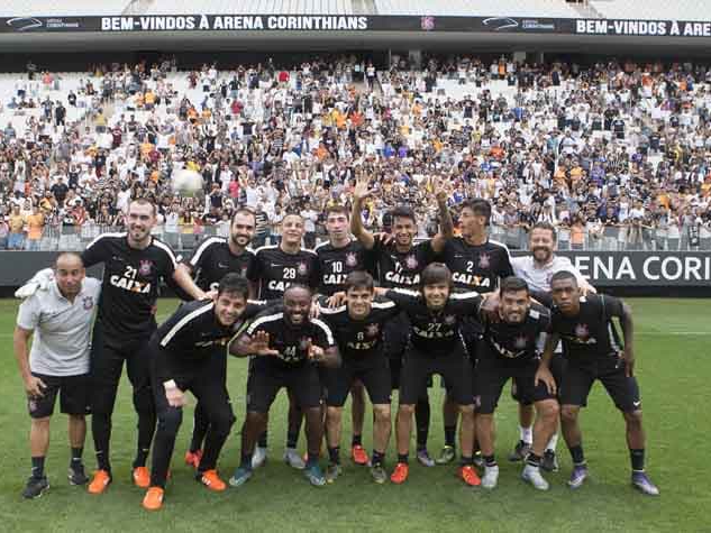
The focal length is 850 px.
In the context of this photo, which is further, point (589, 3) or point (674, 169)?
point (589, 3)

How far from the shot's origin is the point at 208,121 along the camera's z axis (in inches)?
1199

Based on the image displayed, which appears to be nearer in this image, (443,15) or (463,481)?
(463,481)

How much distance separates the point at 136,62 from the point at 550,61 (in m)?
18.4

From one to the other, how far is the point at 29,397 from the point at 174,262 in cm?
158

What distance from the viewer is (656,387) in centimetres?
1065

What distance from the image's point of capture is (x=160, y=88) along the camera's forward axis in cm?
3305

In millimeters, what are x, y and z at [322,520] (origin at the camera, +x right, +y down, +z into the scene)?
(-234, 1831, 6119)

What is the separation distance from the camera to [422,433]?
7646 mm

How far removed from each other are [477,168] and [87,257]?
20979 millimetres

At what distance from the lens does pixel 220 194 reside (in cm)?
2494

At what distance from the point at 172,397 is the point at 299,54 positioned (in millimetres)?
32281

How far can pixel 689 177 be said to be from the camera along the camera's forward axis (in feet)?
89.3

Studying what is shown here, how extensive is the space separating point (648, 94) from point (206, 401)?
30.5m

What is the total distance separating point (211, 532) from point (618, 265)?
17630 mm

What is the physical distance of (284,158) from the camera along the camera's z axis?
27.5 m

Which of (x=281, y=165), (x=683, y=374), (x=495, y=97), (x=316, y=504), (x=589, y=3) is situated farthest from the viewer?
(x=589, y=3)

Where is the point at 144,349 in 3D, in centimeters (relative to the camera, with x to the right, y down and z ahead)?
(-175, 69, 707)

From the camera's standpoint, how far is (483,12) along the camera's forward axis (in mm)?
36541

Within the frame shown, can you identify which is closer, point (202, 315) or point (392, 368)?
point (202, 315)

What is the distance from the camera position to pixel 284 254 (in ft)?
25.8

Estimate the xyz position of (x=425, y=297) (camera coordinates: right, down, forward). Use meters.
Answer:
(0.57, 0.26, 6.87)

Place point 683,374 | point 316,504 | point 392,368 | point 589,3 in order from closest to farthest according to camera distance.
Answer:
1. point 316,504
2. point 392,368
3. point 683,374
4. point 589,3
